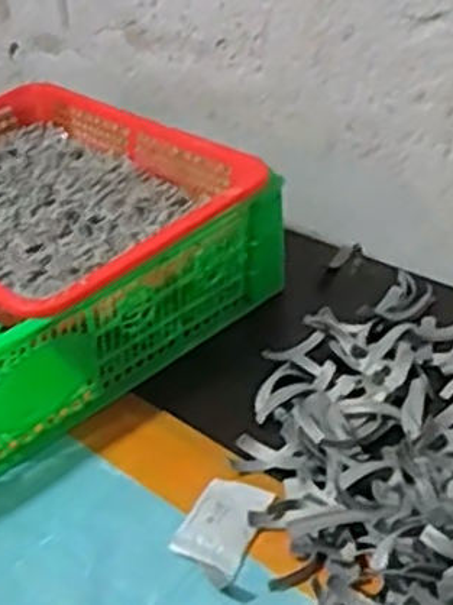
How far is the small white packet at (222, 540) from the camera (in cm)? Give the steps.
Edges: (261, 488), (213, 585)
True size ≈ 6.3 cm
Apparent size = sqrt((261 - 213)^2 + (585 - 488)^2) = 108 px
Focal length ≈ 890 px
Distance = focal length * true size / apparent size = 890 * 6.3 / 108 = 51.9 cm
